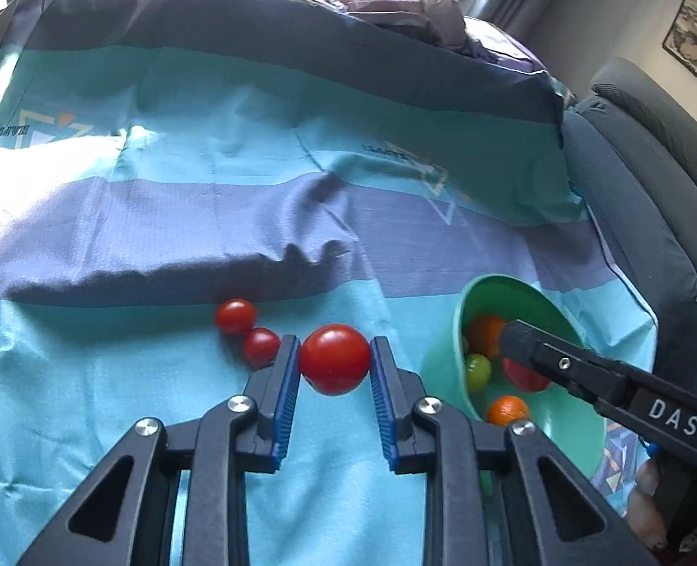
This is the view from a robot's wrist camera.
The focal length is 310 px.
Say the depth of the round red tomato near x=335, y=360. Give it in m. -> 0.110 m
Find the real distance, not the image one, between point x=289, y=215 and the round red tomato near x=335, y=360. Give it in m. -> 0.184 m
i need the depth for point x=574, y=431
Give it in m. -> 0.222 m
Camera distance of point x=229, y=203 (m)? -> 0.282 m
Looking at this photo, what's the depth of point x=240, y=235 (m)? -> 0.244 m
